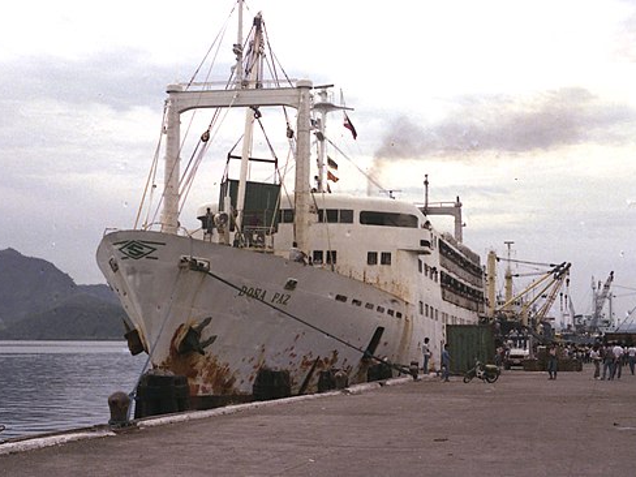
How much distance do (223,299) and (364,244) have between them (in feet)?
37.8

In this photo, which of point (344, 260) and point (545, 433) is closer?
point (545, 433)

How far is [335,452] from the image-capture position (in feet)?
41.0

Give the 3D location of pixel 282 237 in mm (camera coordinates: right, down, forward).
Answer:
(-1400, -25, 35178)

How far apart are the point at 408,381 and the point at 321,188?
1169 centimetres

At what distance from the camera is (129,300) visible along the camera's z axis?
87.6 feet

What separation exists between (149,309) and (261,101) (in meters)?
9.66

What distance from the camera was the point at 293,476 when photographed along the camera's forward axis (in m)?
10.4

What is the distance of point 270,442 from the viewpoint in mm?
13612

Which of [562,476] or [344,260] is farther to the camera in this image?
[344,260]

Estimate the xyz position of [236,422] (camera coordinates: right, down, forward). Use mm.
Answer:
(-1510, 3419, 16693)

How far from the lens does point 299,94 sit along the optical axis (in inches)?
1223

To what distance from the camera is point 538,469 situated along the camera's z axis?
10965 mm

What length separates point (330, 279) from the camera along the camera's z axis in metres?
29.0

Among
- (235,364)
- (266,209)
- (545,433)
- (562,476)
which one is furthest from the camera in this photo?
(266,209)

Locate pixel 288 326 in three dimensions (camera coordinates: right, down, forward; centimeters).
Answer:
(-90, 271, 2773)

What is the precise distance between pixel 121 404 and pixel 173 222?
1666 cm

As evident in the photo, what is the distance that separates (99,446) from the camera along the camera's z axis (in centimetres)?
1320

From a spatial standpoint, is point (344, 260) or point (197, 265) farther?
point (344, 260)

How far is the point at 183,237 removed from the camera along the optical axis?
25.3 metres

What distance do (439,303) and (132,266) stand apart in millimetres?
24775

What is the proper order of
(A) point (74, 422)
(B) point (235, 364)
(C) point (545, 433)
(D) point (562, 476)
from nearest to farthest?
(D) point (562, 476)
(C) point (545, 433)
(B) point (235, 364)
(A) point (74, 422)

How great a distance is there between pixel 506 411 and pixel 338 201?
1759cm
